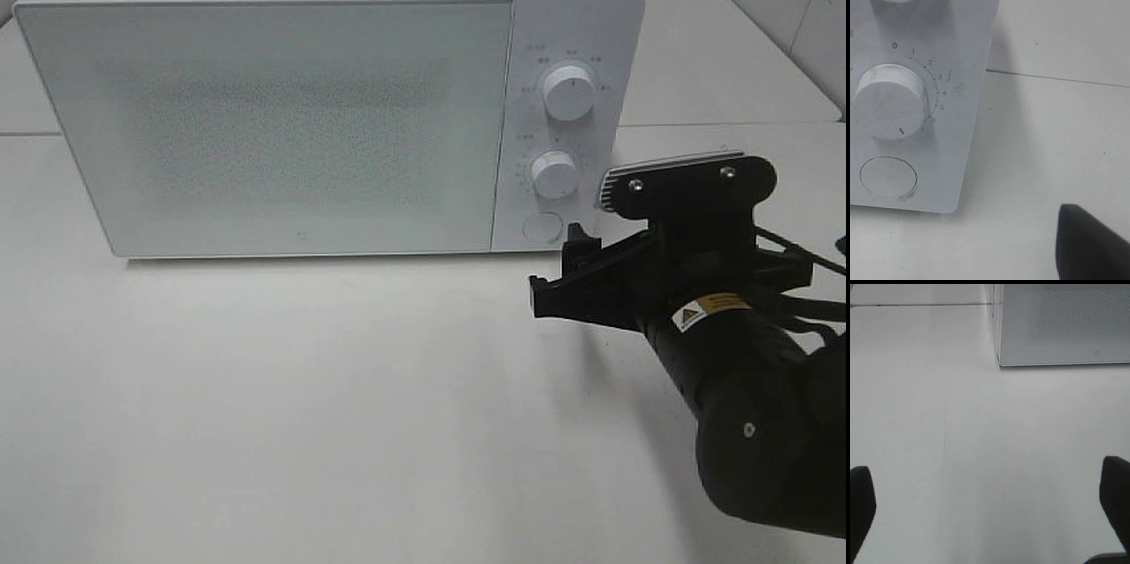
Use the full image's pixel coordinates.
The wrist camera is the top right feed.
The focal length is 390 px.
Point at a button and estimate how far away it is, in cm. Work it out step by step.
Position in the image: (888, 177)
Endpoints: (860, 177), (916, 177)
Size in the image = 916 − 860 = 56 px
Actual size ≈ 3.6 cm
Distance from the camera = focal length × actual size / size in the image = 390 × 3.6 / 56 = 25.1 cm
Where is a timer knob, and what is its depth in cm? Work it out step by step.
Position in the image: (892, 101)
Endpoints: (887, 64), (892, 140)
Size in the image = √((892 − 887)² + (140 − 64)²) = 76 px
Actual size ≈ 4.0 cm
Distance from the camera = focal length × actual size / size in the image = 390 × 4.0 / 76 = 20.5 cm
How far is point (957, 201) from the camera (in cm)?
26.1
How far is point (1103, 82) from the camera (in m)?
0.499
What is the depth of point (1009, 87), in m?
0.457
